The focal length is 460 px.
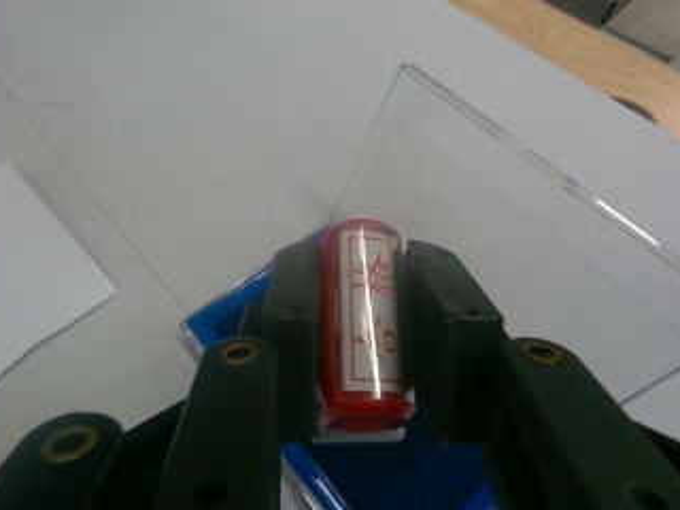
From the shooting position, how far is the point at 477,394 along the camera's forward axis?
0.076 metres

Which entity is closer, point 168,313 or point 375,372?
point 375,372

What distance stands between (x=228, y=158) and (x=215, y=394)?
0.223 meters

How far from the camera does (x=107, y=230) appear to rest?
0.769 feet

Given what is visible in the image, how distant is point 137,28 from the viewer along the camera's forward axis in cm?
32.3

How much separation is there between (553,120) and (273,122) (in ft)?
0.587

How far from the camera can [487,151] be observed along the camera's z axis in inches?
6.86

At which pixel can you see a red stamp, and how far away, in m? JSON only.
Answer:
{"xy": [364, 319], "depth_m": 0.089}

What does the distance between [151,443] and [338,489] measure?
4.78 inches

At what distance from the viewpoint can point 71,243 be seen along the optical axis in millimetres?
225

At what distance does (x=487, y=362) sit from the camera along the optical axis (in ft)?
0.248

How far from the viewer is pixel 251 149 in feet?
0.885

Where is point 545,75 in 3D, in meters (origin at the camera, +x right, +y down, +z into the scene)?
(0.141, -0.124, 0.324)

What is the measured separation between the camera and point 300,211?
0.250 m

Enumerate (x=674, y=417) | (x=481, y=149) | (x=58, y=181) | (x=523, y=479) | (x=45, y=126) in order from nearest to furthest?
(x=523, y=479) → (x=481, y=149) → (x=674, y=417) → (x=58, y=181) → (x=45, y=126)

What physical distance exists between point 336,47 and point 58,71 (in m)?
0.188

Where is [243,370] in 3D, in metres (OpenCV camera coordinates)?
(-0.014, 0.017, 0.066)

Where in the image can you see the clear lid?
(532,243)

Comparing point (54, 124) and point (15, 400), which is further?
point (54, 124)
